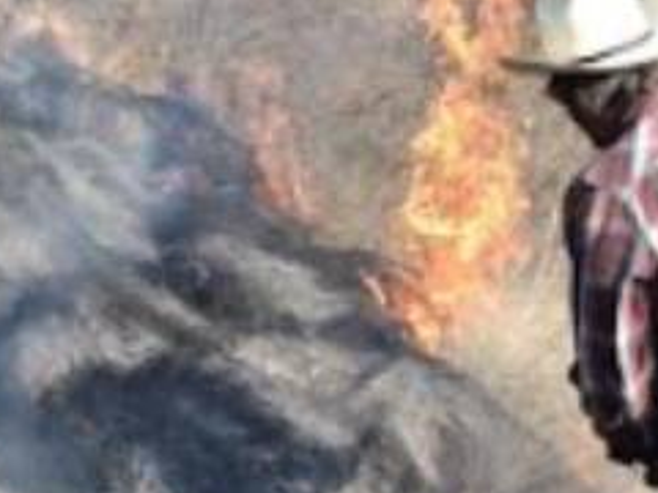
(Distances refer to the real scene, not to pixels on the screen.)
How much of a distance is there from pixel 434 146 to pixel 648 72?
4.93m

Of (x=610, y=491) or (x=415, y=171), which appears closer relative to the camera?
(x=610, y=491)

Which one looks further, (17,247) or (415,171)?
(415,171)

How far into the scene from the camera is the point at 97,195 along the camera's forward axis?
794 cm

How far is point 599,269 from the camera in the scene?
3.58 metres

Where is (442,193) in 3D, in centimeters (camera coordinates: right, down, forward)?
(50, -23, 855)

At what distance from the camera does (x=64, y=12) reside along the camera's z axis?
10047mm

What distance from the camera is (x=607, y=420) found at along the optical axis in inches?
146

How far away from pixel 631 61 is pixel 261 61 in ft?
21.0

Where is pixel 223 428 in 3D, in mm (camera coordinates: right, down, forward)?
(-322, 558, 5996)

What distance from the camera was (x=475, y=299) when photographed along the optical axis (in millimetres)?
7969

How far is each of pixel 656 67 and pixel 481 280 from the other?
4.43 meters

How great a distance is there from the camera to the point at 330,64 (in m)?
9.86

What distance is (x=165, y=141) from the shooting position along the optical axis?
28.6 ft

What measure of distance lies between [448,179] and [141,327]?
2393 millimetres

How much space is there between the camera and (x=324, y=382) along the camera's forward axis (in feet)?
21.9

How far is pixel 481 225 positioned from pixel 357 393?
193cm

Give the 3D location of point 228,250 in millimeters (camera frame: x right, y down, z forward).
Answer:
(-378, 17, 7486)

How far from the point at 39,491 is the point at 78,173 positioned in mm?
2833

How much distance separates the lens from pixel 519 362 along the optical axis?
7.62 meters
